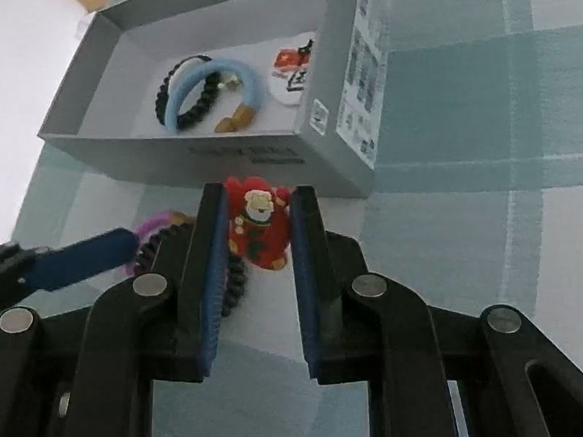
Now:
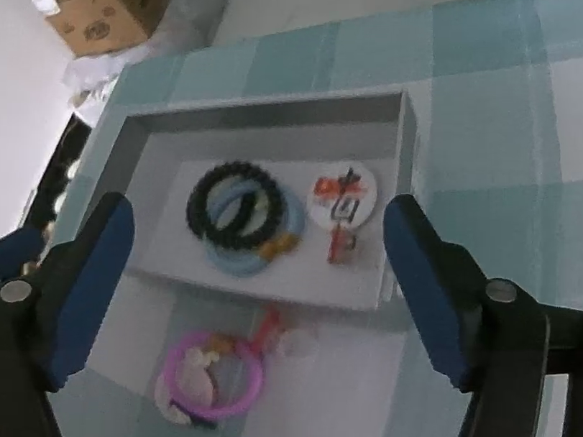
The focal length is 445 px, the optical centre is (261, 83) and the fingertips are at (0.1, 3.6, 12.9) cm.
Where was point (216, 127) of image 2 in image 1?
[181, 12]
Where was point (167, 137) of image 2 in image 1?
[138, 32]
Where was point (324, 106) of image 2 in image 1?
out of view
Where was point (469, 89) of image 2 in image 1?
out of view
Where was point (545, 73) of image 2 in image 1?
out of view
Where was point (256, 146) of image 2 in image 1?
[221, 30]
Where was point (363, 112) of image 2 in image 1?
out of view
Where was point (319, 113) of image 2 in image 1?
out of view
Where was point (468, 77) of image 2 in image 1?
out of view
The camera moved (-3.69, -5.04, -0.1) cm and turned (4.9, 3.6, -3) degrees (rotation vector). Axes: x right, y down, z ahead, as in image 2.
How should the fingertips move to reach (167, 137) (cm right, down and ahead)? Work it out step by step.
In image 1: (138, 32)
Lens distortion: small
Corrected for the turn = (138, 32) rotated by (-4.9, -3.6, 3) degrees = (110, 62)
Disparity in y = 62 - 137 = -75 px
Pixels from centre = 62 - 83 = -21 px
Depth = (focal length * move down - pixels from centre * move ahead) / disparity = (445 * (-5.04) - (-21) * (-0.1)) / (-75) = (-2242.8 - 2.1) / (-75) = -2244.9 / (-75) = 29.9 cm
Right of the camera ~ -6.4 cm
Down from the camera ~ 3.8 cm
Offset = (right, down, depth) - fingertips = (-6.4, 3.8, 29.9) - (0.1, 3.6, 12.9) = (-6.5, 0.2, 17.0) cm
Between the fingers? no
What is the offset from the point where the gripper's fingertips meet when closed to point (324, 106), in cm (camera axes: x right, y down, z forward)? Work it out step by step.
In image 1: out of view, so can't triangulate
Estimated depth ~ 21.4 cm
Right of the camera = (x - centre x) * depth / focal length = (324 - 261) * 21.4 / 445 = 3.0 cm
Down from the camera = (y - centre y) * depth / focal length = (106 - 83) * 21.4 / 445 = 1.1 cm
Offset = (right, down, depth) - fingertips = (3.0, 1.1, 21.4) - (0.1, 3.6, 12.9) = (2.9, -2.5, 8.5) cm
Between the fingers? no
